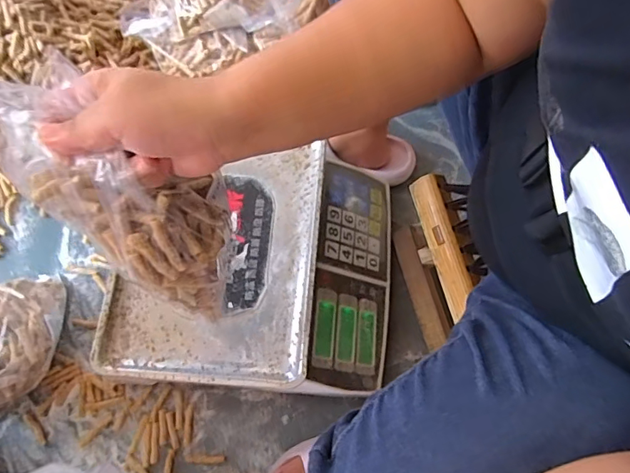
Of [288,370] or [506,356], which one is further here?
[288,370]

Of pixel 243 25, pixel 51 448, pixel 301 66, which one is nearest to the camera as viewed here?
pixel 301 66

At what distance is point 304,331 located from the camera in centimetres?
54.2

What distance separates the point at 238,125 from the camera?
1.000ft

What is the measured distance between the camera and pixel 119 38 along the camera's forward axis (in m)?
0.833

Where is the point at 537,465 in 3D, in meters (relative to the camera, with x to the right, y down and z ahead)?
(0.103, 0.107, 0.208)

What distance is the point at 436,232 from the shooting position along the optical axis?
533mm

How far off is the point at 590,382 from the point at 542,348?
0.033 meters

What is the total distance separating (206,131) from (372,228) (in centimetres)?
40.9

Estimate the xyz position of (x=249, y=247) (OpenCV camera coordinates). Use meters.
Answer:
(-0.079, 0.017, 0.594)

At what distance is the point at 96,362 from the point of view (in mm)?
528

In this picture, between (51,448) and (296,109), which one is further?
(51,448)

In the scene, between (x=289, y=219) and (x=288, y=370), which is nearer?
(x=288, y=370)

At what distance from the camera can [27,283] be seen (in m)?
0.645

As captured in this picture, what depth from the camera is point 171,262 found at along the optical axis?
1.173 ft

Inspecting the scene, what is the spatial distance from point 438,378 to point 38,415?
1.908 ft

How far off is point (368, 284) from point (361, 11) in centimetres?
38.9

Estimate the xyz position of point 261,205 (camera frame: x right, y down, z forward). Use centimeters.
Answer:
(-6.7, -3.6, 61.8)

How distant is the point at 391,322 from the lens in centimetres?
65.9

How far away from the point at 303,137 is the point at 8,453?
58.7 centimetres

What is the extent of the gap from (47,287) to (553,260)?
0.639 metres

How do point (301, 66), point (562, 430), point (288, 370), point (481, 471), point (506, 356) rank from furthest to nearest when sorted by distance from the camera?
point (288, 370)
point (301, 66)
point (506, 356)
point (562, 430)
point (481, 471)

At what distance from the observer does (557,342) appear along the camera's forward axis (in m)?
0.285
